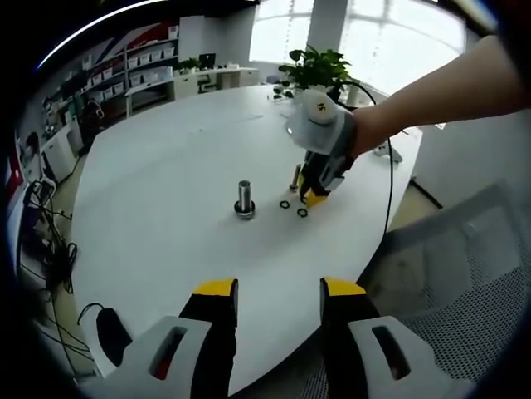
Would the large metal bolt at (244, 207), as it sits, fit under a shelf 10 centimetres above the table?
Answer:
yes
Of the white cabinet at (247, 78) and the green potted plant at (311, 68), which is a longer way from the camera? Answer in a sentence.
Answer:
The farther one is the white cabinet.
